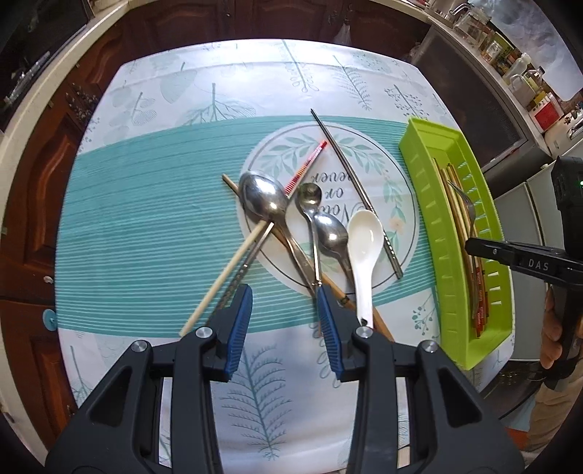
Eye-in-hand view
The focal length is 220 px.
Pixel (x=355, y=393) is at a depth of 16.7 cm.
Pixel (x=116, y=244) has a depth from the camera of 18.1 cm.
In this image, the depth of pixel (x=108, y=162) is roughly 20.6 cm.
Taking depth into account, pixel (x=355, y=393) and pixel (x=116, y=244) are 28.1 cm apart.
